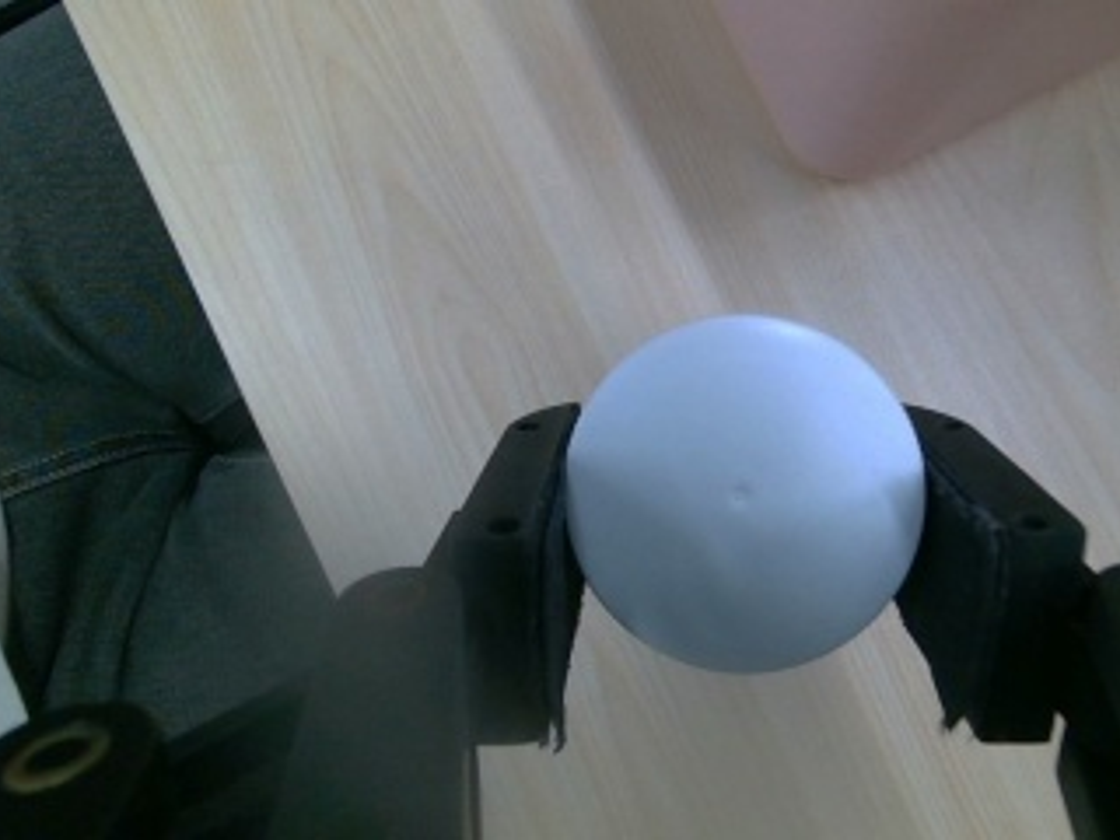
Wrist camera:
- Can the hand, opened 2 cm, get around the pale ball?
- No
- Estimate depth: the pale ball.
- 8.1 cm
